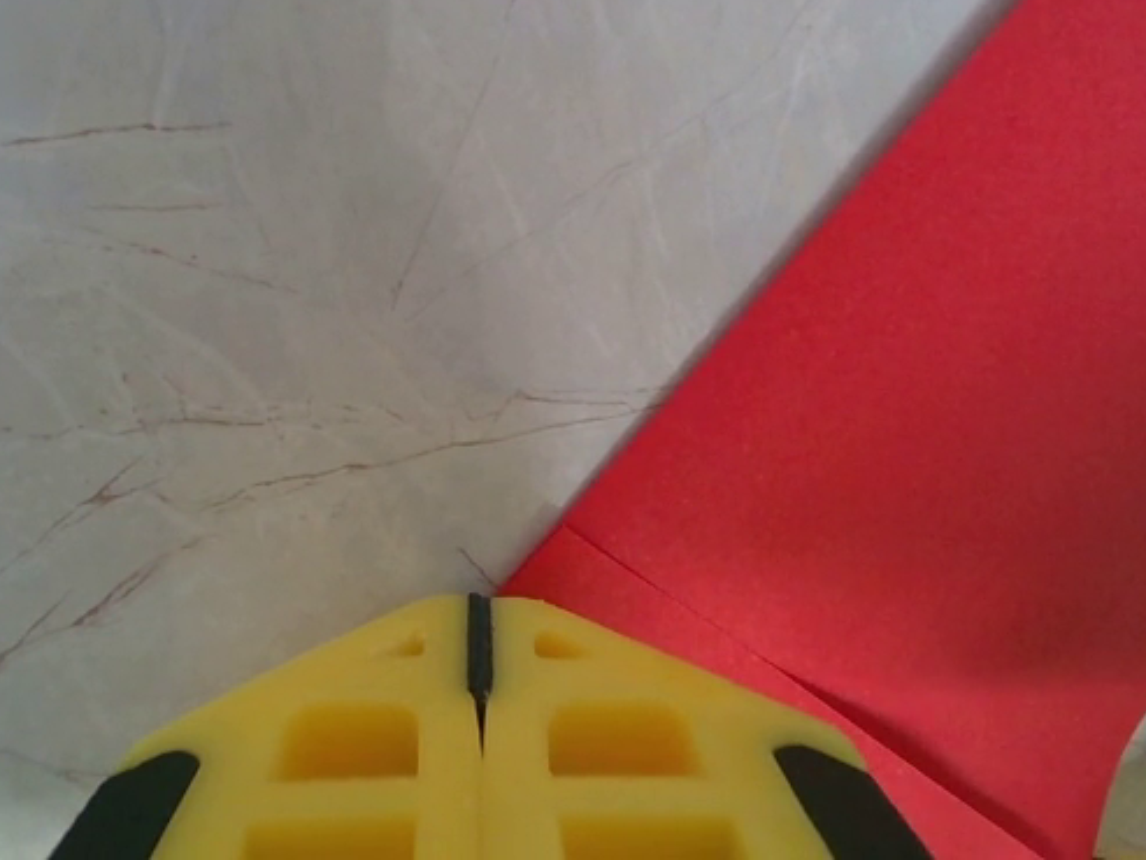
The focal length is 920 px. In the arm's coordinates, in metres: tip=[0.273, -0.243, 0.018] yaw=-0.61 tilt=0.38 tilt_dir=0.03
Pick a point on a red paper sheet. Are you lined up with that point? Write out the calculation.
Red paper sheet: pixel (930, 500)
Going straight down, the gripper lands at: (477, 640)
Offset right in the picture ≈ 0.053 m
Offset up in the picture ≈ 0.009 m
Picture right, in the arm's axes = (cos(yaw), sin(yaw)) = (cos(-0.61), sin(-0.61)) = (0.820, -0.573)
Picture up, in the arm's axes = (-sin(yaw), cos(yaw)) = (0.573, 0.820)
Move = offset right × picture right + offset up × picture up = 0.053 × (0.820, -0.573) + 0.009 × (0.573, 0.820) = (0.049, -0.023) m
New position = tip + move = (0.273, -0.243) + (0.049, -0.023) = (0.322, -0.266) m
Distance to move = √(0.049² + (-0.023)²) = 0.054 m
Lined up (within 0.02 m)? 0.054 ≥ 0.02, so no
